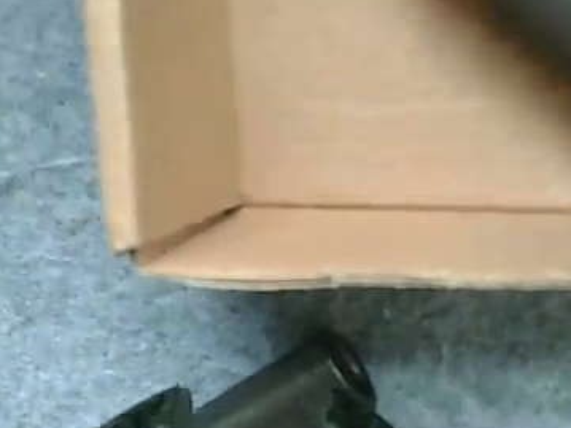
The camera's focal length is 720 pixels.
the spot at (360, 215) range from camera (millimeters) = 130
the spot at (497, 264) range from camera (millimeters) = 91
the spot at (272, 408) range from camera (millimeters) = 129
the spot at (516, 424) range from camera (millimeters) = 138
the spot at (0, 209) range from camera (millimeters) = 151
